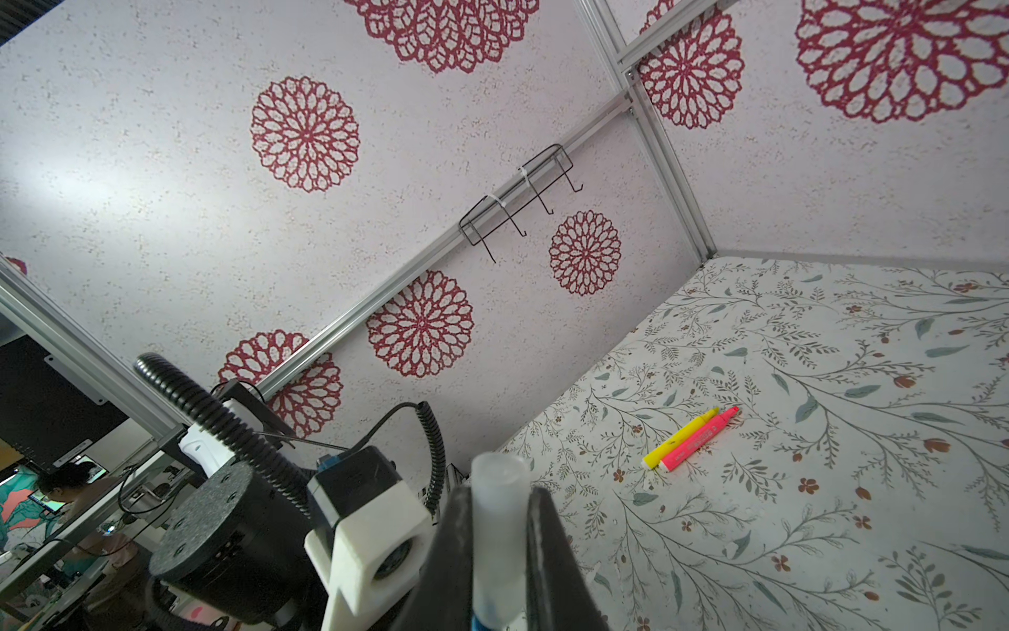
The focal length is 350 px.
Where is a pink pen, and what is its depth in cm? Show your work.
Pixel: (720, 421)
Opposite edges: (663, 468), (737, 407)
Apparent size = sqrt((737 - 663)**2 + (468 - 407)**2) = 96 px
Real size ~ 12.0 cm
Distance from the camera = focal length * real size / apparent size = 350 * 12.0 / 96 = 43.8 cm
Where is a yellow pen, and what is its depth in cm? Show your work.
Pixel: (663, 450)
Opposite edges: (644, 467), (716, 407)
Apparent size = sqrt((716 - 644)**2 + (467 - 407)**2) = 94 px
Real size ~ 12.2 cm
Distance from the camera = focal length * real size / apparent size = 350 * 12.2 / 94 = 45.4 cm
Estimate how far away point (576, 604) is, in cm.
5.5
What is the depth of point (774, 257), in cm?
63.8
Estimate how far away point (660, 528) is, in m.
0.407
